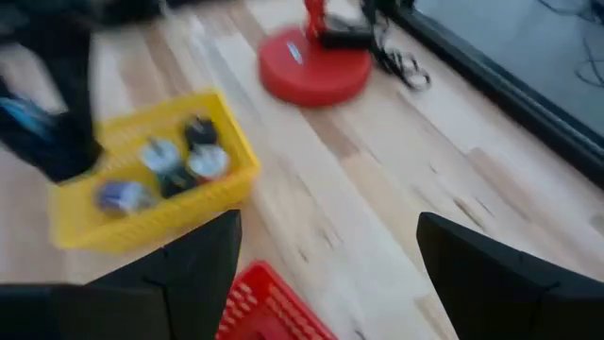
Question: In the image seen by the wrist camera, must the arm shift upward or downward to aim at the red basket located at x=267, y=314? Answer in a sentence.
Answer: As shown by the wrist cam, the gripper reaches the red basket located at x=267, y=314 in aim by moving down.

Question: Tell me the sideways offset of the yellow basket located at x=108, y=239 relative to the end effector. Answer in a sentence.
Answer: Lining my fingers up with the yellow basket located at x=108, y=239 takes a sideways move of 15.6cm to the left.

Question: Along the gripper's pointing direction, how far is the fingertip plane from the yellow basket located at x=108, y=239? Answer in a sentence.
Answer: Measured along the approach axis, the fingertips are short of the yellow basket located at x=108, y=239 by 10.0cm.

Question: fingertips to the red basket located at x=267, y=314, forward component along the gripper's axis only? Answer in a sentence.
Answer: Depth-wise, along the approach, the red basket located at x=267, y=314 lies in front of the fingers by 6.7cm.

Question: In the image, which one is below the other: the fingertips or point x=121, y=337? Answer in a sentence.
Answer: Point x=121, y=337 appears below the fingertips in the image.

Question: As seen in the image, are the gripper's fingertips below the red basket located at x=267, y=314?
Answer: No.

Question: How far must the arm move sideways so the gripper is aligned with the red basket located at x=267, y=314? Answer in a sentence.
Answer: To be in line with the red basket located at x=267, y=314, the fingertips should slide 3.4cm to the left.

